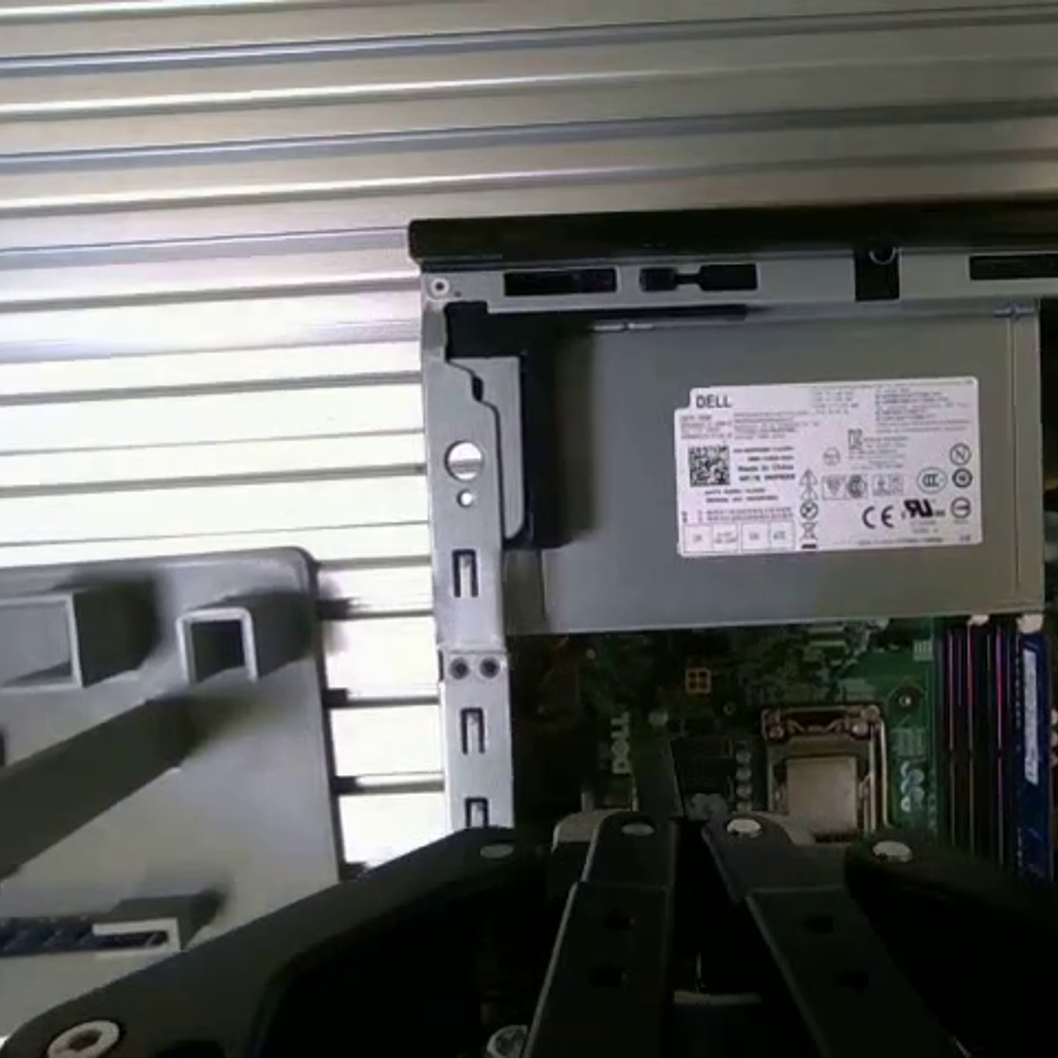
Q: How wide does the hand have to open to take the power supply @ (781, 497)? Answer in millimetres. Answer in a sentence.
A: Side to side, the width of the power supply @ (781, 497) is about 77 millimetres.
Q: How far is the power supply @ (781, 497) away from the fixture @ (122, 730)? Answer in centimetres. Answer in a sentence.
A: Measured in 3D, the distance from the power supply @ (781, 497) to the fixture @ (122, 730) is 27.6 centimetres.
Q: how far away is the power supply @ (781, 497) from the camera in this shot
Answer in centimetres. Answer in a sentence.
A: The estimated depth of the power supply @ (781, 497) from the camera is 22.2 centimetres.
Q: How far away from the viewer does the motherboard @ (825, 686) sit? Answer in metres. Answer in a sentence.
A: From the lens, the motherboard @ (825, 686) is about 0.369 metres away.
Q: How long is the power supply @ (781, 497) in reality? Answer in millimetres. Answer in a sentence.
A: Judging from the image, the power supply @ (781, 497) is about 123 millimetres long.
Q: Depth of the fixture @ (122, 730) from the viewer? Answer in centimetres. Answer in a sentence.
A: The camera is separated from the fixture @ (122, 730) by 33.9 centimetres.
